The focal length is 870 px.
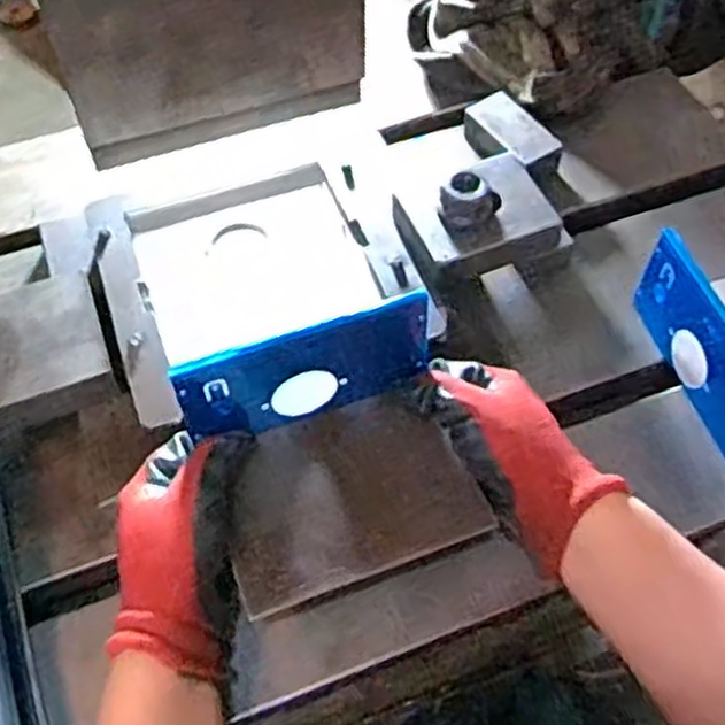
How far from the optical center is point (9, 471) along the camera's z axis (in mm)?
565

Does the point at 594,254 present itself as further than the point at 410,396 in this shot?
Yes

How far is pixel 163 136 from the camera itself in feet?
1.521

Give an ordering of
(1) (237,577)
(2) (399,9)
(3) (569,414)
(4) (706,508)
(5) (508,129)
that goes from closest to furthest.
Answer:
(1) (237,577) → (4) (706,508) → (3) (569,414) → (5) (508,129) → (2) (399,9)

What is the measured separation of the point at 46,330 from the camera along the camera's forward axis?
56.1cm

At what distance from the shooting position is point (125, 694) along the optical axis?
0.417m

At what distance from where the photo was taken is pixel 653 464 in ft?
1.877

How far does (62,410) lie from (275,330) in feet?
0.487

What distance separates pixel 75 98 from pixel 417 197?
278 millimetres

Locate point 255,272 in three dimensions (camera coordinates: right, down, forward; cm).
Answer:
(-7.3, -6.1, 58.9)

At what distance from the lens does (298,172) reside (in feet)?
2.094

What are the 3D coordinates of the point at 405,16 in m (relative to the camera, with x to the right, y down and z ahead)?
(0.039, -0.319, 0.792)

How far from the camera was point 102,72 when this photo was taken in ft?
1.386

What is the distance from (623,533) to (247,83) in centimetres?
30.9

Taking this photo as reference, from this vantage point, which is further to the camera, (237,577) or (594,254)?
(594,254)

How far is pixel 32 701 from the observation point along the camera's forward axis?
492 millimetres

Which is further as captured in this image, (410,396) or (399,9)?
(399,9)

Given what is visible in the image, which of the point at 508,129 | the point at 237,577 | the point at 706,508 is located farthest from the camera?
the point at 508,129

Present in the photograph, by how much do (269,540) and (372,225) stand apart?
0.788 ft

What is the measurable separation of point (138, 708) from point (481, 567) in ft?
0.710

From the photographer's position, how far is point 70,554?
0.546m

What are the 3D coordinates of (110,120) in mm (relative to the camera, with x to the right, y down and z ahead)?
(-129, -124, 441)

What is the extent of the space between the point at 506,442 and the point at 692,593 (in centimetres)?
11.9
